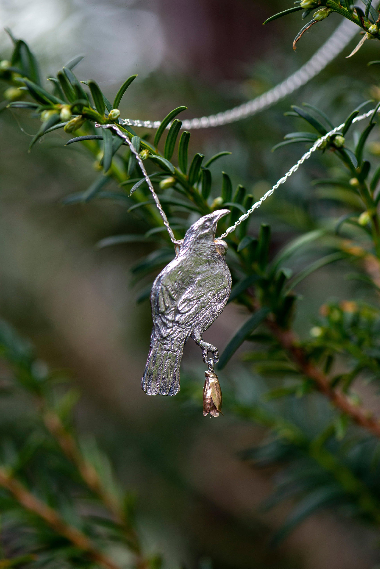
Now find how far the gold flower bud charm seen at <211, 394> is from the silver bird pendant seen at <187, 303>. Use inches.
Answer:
roughly 0.9 inches
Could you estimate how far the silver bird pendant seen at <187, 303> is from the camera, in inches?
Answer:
roughly 5.2 inches
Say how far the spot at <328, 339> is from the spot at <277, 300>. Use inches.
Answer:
roughly 0.7 inches
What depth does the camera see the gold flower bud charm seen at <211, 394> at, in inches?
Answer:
roughly 5.3 inches
